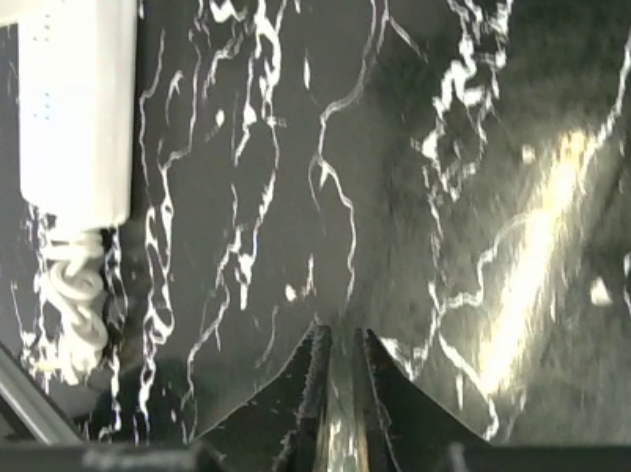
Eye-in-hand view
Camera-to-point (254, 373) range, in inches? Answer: 11.9 in
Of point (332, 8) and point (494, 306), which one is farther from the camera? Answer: point (332, 8)
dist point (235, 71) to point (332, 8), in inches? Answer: 2.5 in
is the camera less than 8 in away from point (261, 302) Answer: nope
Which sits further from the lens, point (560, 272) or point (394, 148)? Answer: point (394, 148)
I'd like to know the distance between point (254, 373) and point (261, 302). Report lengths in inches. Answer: 1.5 in
